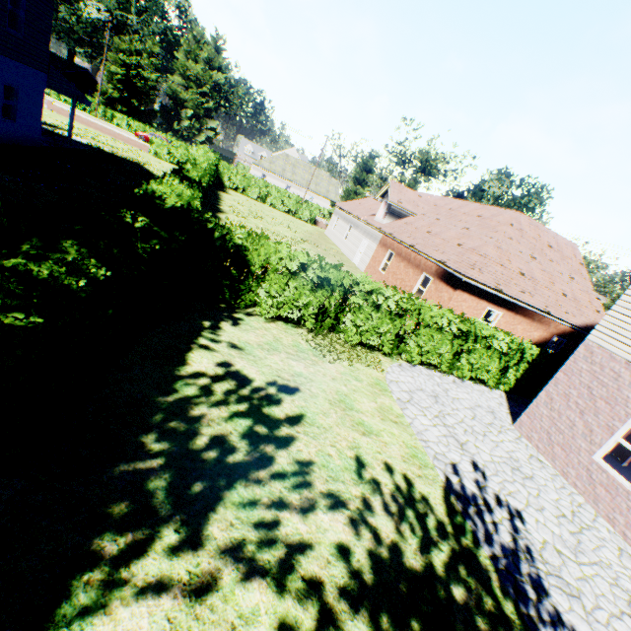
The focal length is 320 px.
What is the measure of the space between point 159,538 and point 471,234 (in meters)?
19.5

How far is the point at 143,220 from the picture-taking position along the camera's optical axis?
595 centimetres

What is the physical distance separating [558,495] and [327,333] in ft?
24.3

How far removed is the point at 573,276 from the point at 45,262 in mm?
24034

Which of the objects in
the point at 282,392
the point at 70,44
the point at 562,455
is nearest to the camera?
the point at 282,392

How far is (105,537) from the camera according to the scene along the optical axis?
3.34m

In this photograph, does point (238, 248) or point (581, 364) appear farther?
point (581, 364)

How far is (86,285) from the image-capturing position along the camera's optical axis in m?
3.88

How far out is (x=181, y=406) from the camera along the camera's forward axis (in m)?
5.33

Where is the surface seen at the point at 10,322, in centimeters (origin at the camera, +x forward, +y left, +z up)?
(278, 268, -7)

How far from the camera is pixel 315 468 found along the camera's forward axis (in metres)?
5.37

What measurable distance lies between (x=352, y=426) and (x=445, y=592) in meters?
3.01

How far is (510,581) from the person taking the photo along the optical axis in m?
5.00

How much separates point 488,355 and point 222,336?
9919 mm

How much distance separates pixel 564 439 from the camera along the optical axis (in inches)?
355

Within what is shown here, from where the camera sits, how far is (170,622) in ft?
9.78

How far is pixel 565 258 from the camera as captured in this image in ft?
63.5

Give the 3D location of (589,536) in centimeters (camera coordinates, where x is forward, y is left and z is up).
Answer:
(689, -597, -483)

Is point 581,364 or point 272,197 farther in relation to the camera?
point 272,197

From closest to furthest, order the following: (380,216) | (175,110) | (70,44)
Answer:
(380,216), (70,44), (175,110)

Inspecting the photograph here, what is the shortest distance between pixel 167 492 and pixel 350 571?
2578 mm

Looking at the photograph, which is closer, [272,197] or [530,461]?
[530,461]

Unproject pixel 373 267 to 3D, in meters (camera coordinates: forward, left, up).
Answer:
(23.30, -4.26, 3.53)
